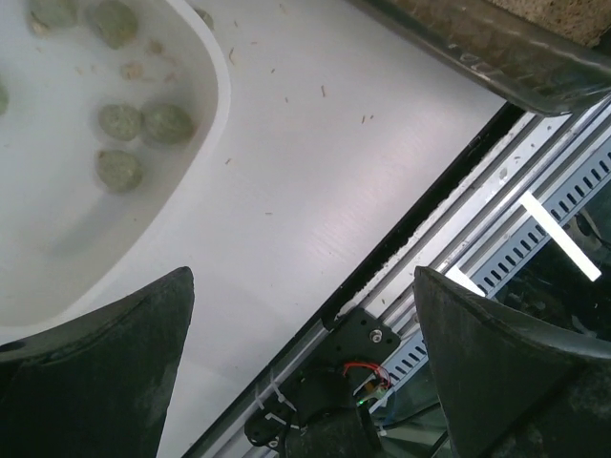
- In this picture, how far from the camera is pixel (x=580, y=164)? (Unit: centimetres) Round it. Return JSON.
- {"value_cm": 38}
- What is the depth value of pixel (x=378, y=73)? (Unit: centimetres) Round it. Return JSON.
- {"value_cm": 33}
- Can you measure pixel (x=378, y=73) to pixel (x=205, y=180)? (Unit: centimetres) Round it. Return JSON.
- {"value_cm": 18}
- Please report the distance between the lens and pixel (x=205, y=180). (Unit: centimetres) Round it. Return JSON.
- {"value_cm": 34}
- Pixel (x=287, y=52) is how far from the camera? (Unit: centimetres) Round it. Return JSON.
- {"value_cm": 31}
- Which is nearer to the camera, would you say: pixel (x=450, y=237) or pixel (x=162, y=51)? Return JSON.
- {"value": "pixel (x=162, y=51)"}
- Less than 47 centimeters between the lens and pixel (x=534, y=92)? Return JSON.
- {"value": true}
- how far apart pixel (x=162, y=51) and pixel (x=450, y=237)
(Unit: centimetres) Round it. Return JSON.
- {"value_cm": 32}
